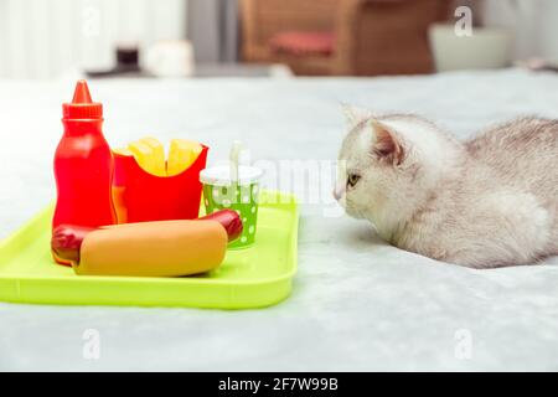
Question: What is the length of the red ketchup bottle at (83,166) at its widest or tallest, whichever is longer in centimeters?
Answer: 15.2 centimeters

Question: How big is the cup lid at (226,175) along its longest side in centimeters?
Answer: 5.4 centimeters

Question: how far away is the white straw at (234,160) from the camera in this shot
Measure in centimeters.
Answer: 99.3 centimeters

